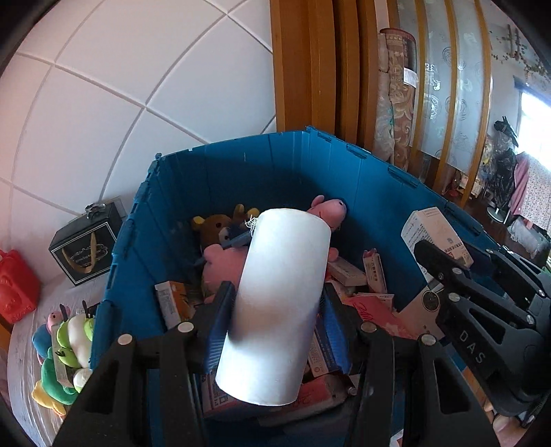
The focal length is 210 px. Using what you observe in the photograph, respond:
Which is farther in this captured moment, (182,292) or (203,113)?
(203,113)

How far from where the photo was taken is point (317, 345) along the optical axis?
10.50 inches

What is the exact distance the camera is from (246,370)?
3.17 inches

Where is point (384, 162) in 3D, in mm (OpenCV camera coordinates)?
(182, -118, 305)

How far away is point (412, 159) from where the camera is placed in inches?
43.67

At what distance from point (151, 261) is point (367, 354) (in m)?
0.250

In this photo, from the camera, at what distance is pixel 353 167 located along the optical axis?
0.375 meters

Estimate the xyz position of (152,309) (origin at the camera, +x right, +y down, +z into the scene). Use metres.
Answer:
(-0.129, 0.082, 0.187)

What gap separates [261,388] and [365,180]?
365mm

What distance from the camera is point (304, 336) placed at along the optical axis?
0.093 m

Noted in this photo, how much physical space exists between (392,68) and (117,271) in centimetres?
125.4

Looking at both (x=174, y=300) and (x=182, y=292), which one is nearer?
(x=174, y=300)

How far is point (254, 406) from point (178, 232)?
34.5 cm

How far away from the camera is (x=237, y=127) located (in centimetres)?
68.3

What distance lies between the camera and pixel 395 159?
97.9 cm

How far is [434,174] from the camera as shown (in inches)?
49.82

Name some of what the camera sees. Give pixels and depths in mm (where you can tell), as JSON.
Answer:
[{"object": "open blue bin", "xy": [378, 185], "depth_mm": 324}, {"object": "black gift box", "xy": [84, 251]}, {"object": "brown bear plush", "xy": [217, 227], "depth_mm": 515}, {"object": "white cylinder", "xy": [279, 303], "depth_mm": 92}, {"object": "rolled rug", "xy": [395, 96], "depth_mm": 779}, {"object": "red case", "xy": [16, 284]}]
